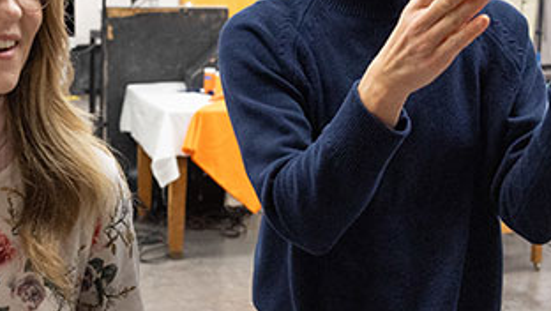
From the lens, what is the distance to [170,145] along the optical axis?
404 cm

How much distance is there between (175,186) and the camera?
428cm

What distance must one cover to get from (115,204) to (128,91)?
3.67 meters

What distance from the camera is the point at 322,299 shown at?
1085 millimetres

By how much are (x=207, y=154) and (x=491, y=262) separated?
2946mm

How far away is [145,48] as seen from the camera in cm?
473

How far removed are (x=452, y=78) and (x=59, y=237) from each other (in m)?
0.53

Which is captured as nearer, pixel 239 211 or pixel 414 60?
pixel 414 60

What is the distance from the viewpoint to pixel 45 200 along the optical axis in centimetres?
102

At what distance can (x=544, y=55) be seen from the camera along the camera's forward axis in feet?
38.1

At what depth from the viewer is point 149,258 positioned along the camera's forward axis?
434 cm

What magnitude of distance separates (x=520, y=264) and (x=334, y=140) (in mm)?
3877

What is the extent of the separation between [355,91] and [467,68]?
0.84 ft

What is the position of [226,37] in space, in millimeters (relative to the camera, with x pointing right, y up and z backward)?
(-65, 157, -1128)

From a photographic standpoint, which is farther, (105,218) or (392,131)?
(105,218)

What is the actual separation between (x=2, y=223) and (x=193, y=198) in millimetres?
4166

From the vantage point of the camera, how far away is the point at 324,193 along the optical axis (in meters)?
0.93

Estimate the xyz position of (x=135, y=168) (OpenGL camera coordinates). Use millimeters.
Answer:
(-831, -80, -4964)

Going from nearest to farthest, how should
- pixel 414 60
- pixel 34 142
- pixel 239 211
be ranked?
pixel 414 60 < pixel 34 142 < pixel 239 211

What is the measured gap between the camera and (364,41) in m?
1.11

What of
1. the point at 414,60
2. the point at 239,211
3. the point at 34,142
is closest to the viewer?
the point at 414,60

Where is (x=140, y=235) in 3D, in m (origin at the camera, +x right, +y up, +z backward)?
(-0.73, -0.44, -4.57)
